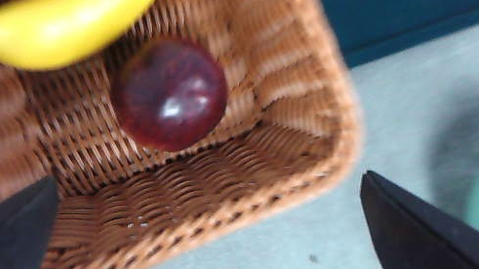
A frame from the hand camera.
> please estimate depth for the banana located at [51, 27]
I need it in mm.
215 millimeters
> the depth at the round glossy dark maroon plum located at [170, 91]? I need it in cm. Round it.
21 centimeters
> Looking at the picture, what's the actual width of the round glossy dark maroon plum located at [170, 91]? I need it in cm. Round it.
6 centimeters
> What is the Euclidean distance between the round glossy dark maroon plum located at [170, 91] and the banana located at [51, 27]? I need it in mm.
66 millimeters
